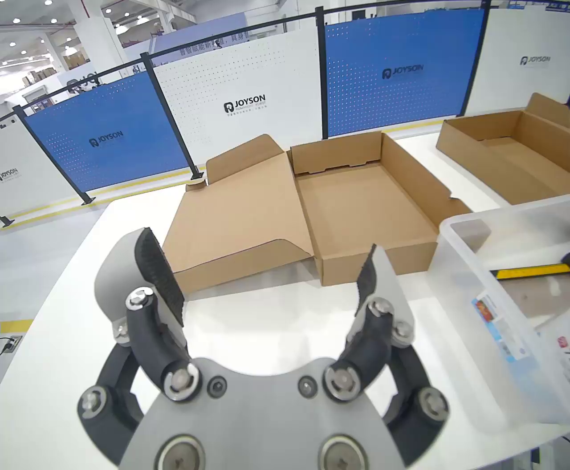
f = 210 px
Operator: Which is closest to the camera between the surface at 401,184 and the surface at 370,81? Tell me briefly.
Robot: the surface at 401,184
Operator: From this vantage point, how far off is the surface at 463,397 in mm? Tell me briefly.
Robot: It's about 194 mm away.
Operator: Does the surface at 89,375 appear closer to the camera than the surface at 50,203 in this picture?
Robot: yes
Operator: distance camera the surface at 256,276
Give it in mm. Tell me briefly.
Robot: That's 341 mm.
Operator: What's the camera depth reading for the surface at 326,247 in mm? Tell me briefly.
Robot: The depth is 352 mm.
